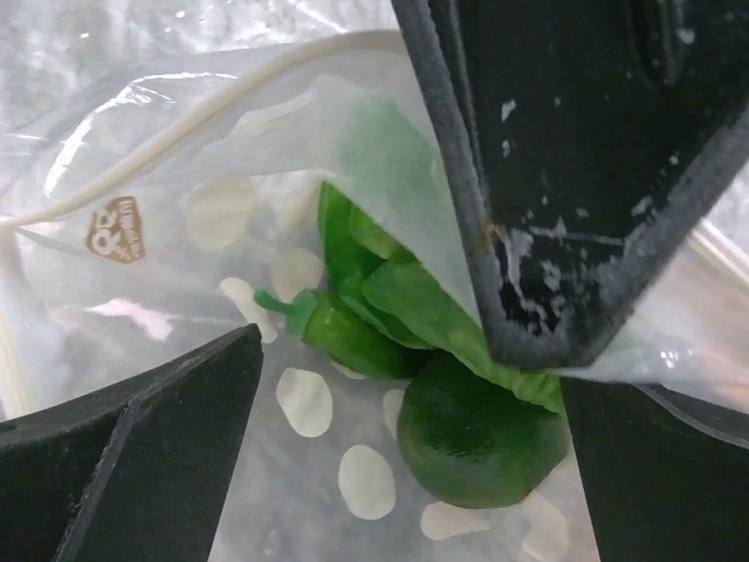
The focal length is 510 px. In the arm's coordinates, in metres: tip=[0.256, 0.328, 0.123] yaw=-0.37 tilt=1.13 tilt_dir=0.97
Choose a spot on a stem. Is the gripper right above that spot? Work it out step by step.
Stem: pixel (301, 313)
Going straight down, the gripper lands at: (349, 353)
Offset right in the image: about -0.018 m
Offset up in the image: about 0.016 m
Image right, in the arm's axes = (cos(yaw), sin(yaw)) = (cos(-0.37), sin(-0.37)) = (0.932, -0.362)
Image up, in the arm's axes = (-sin(yaw), cos(yaw)) = (0.362, 0.932)
Move = offset right * image right + offset up * image up = -0.018 * (0.932, -0.362) + 0.016 * (0.362, 0.932) = (-0.011, 0.021) m
Goal = tip + move = (0.256, 0.328) + (-0.011, 0.021) = (0.245, 0.349) m
Length of the move = sqrt((-0.011)^2 + 0.021^2) = 0.024 m
Lined up (within 0.02 m)? 0.024 >= 0.02, so no
